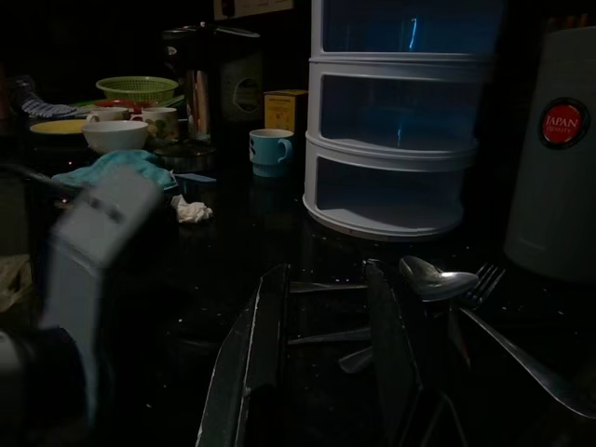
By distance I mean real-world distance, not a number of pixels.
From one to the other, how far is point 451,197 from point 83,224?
47.4cm

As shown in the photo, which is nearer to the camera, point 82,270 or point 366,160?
point 82,270

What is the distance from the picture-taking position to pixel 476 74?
0.399 metres

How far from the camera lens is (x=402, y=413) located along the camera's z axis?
6.9 centimetres

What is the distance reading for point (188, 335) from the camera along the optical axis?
0.974 ft

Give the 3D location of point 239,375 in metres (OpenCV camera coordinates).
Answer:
(-0.010, 0.029, 0.068)

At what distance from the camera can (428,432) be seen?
0.064m

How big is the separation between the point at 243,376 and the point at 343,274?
0.330 meters

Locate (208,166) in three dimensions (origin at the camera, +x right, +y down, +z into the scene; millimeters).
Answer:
(-173, -96, 729)

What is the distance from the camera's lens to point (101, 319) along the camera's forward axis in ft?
0.645

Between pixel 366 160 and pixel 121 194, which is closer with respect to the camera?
pixel 121 194

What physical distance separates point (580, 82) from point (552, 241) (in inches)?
6.00

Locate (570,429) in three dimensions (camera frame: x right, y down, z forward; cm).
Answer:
(17.4, 13.7, 23.7)

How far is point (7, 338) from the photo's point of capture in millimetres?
180

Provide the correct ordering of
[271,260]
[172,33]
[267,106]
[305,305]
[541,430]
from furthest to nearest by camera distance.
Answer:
1. [267,106]
2. [172,33]
3. [271,260]
4. [305,305]
5. [541,430]

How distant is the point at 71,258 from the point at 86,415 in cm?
8.5

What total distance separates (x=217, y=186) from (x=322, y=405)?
0.461 m

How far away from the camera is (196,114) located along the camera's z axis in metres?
0.754

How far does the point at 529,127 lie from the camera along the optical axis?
0.385 metres

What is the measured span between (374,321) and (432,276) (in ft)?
0.920

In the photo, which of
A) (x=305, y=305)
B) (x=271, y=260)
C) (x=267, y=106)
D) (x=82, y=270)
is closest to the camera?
(x=82, y=270)

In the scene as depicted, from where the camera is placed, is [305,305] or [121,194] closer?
[121,194]

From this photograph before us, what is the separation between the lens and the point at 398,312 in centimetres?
8.3
